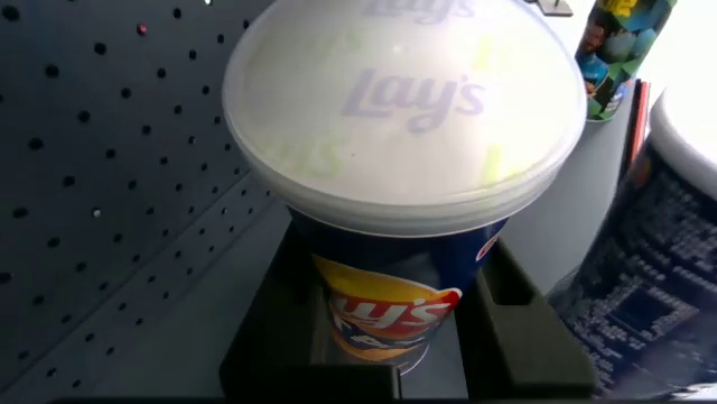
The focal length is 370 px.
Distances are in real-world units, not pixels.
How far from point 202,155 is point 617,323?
0.927 feet

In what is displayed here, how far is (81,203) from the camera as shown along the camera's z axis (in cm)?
22.7

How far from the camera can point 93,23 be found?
20.3 cm

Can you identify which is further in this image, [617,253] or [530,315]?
[617,253]

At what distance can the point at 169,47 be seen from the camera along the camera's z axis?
0.242 metres

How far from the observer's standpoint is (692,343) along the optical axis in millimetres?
112

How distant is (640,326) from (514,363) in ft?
0.273

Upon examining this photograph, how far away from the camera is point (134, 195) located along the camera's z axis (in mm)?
254

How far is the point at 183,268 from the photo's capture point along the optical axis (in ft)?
0.996

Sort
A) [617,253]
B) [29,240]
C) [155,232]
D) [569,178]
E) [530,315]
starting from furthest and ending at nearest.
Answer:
[569,178] → [155,232] → [29,240] → [617,253] → [530,315]

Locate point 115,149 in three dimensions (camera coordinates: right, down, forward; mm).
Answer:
(-155, -38, 235)

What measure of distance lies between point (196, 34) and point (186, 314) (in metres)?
0.213

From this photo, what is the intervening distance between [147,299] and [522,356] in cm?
29.1

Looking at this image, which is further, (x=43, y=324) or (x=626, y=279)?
(x=43, y=324)

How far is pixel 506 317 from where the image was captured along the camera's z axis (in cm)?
7.5

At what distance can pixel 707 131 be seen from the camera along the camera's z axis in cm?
8.7

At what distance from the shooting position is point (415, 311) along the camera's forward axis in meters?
0.084

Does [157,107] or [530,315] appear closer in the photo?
[530,315]

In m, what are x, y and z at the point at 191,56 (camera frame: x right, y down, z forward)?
(-0.118, -0.109, 0.262)

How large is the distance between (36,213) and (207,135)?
0.121m

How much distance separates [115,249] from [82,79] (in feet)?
0.369

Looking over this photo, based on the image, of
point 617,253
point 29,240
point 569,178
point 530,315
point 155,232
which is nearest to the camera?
point 530,315

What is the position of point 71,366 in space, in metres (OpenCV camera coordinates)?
(-0.192, 0.106, 0.246)
